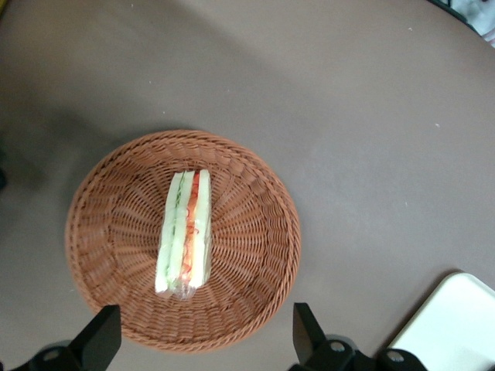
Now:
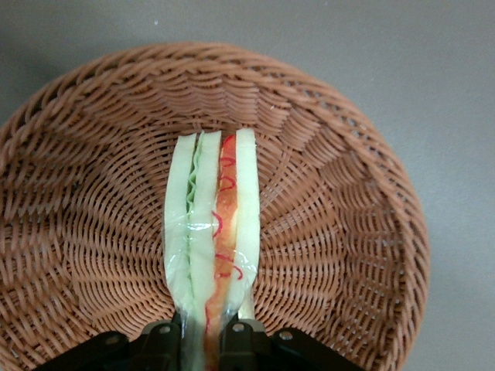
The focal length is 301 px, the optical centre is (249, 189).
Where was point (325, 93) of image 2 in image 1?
[244, 151]
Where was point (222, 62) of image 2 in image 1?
[198, 138]
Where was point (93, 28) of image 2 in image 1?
[131, 115]
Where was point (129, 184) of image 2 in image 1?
[150, 195]
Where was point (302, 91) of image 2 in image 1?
[233, 151]
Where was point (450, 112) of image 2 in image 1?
[317, 154]
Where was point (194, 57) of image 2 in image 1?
[185, 136]
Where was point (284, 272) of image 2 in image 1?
[233, 240]
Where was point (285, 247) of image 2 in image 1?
[233, 227]
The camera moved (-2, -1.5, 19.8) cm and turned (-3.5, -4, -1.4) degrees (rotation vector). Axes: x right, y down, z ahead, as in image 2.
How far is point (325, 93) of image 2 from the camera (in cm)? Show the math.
Match in image 1: (244, 151)
Lens distortion: small
Without the rotation = (244, 151) rotated by (3.5, 4, 1.4) degrees = (266, 132)
Parallax in x = 266 − 325 = -59 px
Pixels from centre = 266 − 249 = 17 px
Depth = (focal length × move right − pixels from centre × move ahead) ÷ parallax = (301 × (-2) − 17 × 19.8) ÷ (-59) = (-602 − 336.6) ÷ (-59) = -938.6 ÷ (-59) = 15.9 cm
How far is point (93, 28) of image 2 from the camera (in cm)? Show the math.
Match in image 1: (131, 115)
Lens distortion: small
Without the rotation = (131, 115) rotated by (3.5, 4, 1.4) degrees = (155, 95)
Parallax in y = 95 − 28 = 67 px
Pixels from centre = 95 − 189 = -94 px
Depth = (focal length × move down − pixels from centre × move ahead) ÷ parallax = (301 × (-1.5) − (-94) × 19.8) ÷ 67 = (-451.5 − (-1861.2)) ÷ 67 = 1409.7 ÷ 67 = 21.0 cm
